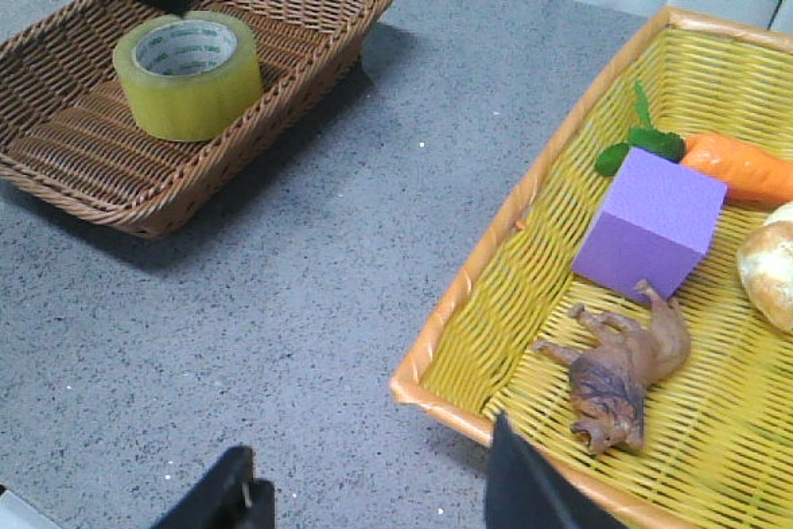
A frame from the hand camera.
Operator: Splitting the photo into two halves along a vertical line through the gripper, is the croissant missing from the left or right part?
Robot: Left.
Operator: Seen from the camera, to align the gripper with the croissant, should I move the croissant left or right?
Robot: Left.
Operator: With respect to the carrot, does a leftward slide of the gripper in the camera image move it away from it or toward it?
Robot: Away from it.
